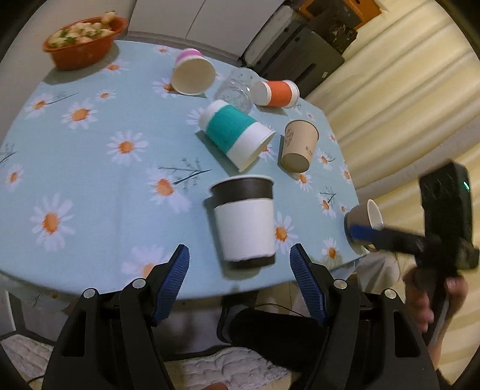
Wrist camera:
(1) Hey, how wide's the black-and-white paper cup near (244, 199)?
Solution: 6.2 centimeters.
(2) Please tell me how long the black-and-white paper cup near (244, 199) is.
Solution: 9.4 centimeters.
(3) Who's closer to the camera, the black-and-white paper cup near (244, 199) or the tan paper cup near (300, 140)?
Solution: The black-and-white paper cup.
